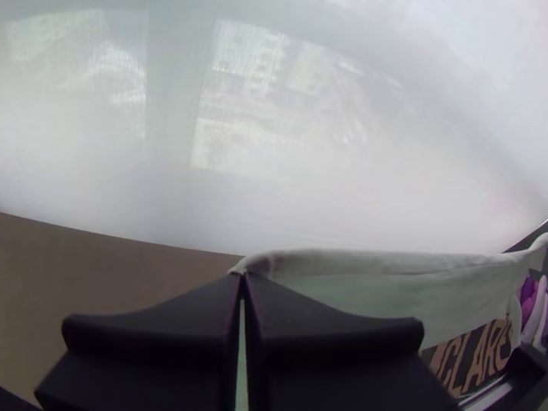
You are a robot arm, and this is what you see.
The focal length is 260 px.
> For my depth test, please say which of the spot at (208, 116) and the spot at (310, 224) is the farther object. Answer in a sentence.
Comparing the spot at (208, 116) with the spot at (310, 224), the object at greater depth is the spot at (310, 224).
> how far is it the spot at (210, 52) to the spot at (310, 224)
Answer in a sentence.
The spot at (310, 224) lies at a distance from the spot at (210, 52) of about 245 mm.
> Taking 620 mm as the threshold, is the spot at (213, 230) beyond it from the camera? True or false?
false
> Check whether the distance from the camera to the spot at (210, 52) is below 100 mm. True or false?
false
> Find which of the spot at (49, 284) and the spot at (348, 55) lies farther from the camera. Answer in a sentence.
Looking at the spot at (49, 284) and the spot at (348, 55), the one further back is the spot at (348, 55).
